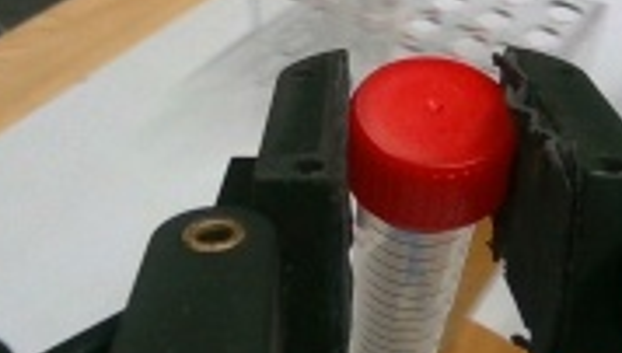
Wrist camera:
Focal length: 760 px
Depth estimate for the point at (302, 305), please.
Looks like 8.0 centimetres.
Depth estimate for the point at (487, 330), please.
Looks like 29.6 centimetres.
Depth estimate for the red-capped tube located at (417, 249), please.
Looks like 9.3 centimetres.
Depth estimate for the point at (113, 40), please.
Looks like 48.3 centimetres.
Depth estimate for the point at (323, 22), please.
Looks like 36.6 centimetres.
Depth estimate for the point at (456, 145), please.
Looks like 8.8 centimetres.
